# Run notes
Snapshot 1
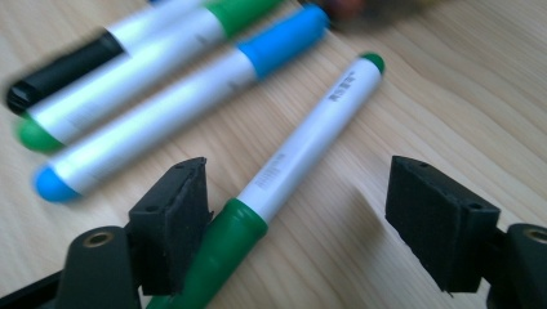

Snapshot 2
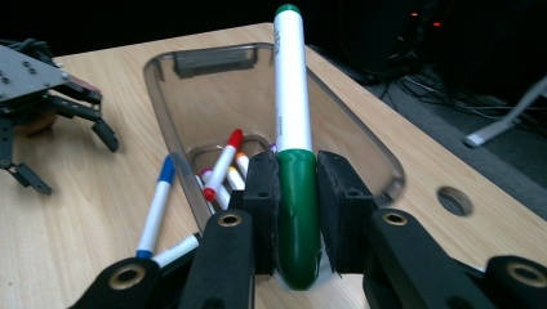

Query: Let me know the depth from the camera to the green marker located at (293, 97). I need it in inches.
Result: 5.3 inches
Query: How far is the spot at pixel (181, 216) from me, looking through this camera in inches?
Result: 12.0 inches
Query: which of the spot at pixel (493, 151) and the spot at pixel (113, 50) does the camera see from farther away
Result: the spot at pixel (493, 151)
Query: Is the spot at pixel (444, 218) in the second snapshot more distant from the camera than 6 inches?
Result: yes
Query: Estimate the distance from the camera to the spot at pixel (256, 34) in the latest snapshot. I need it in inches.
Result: 24.4 inches
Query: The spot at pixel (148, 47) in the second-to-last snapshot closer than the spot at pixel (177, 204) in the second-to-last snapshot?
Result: no
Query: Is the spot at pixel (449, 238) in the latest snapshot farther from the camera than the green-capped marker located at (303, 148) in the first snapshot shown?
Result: yes
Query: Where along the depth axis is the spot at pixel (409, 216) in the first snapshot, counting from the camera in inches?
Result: 3.2 inches
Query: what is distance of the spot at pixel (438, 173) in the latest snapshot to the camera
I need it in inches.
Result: 15.9 inches
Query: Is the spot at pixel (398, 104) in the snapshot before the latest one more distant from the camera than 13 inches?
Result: no
